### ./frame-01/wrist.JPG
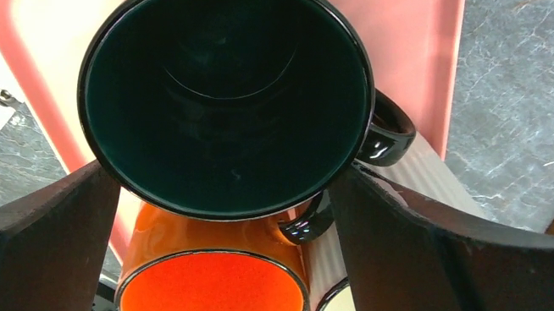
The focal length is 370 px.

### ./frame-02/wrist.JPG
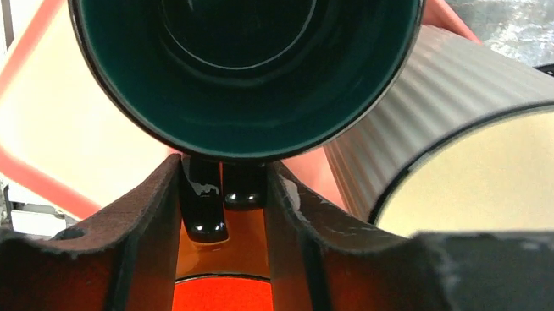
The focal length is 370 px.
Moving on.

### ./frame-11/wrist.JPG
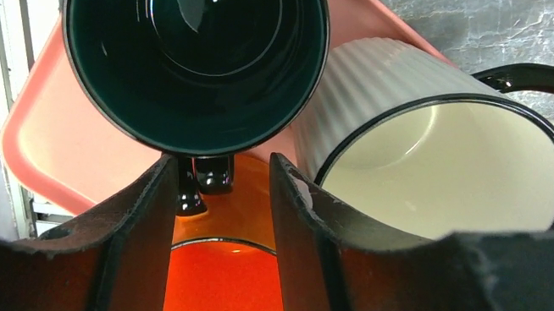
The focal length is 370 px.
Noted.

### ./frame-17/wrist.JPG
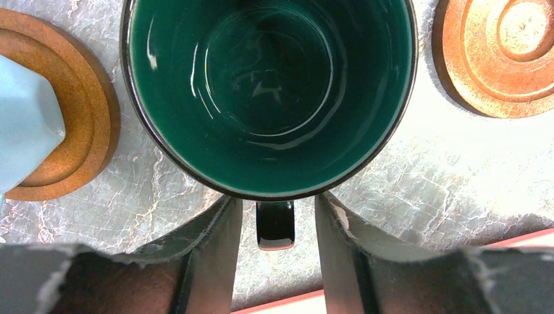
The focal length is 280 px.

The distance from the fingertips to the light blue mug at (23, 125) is 5 in.
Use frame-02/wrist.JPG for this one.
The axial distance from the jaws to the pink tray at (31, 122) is 2 in.
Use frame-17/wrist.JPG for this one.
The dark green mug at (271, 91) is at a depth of 6 in.
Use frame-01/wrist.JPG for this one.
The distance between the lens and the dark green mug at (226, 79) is 7 in.
